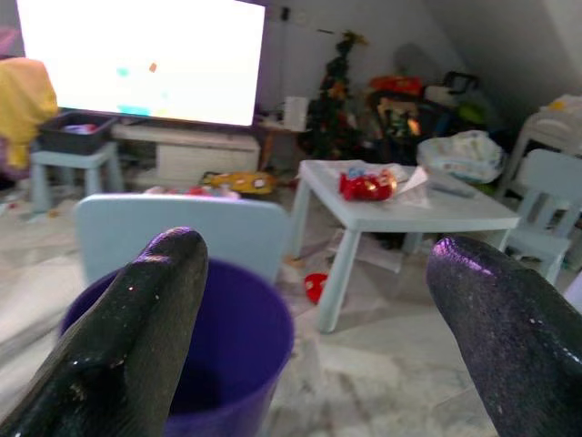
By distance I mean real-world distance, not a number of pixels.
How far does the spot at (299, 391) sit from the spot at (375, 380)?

9.5in

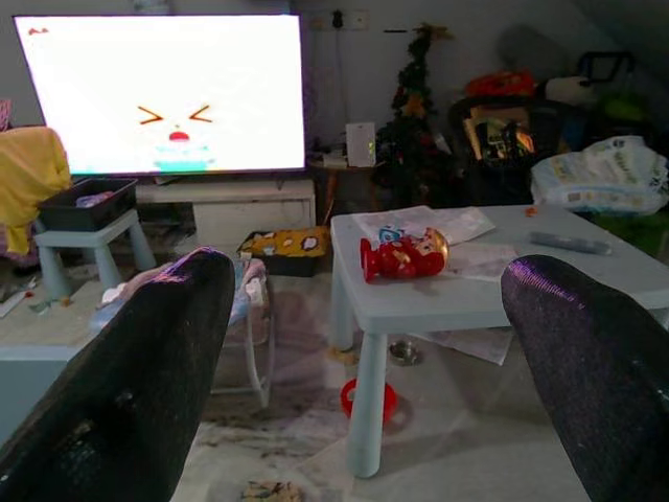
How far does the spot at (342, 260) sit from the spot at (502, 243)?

15.7in

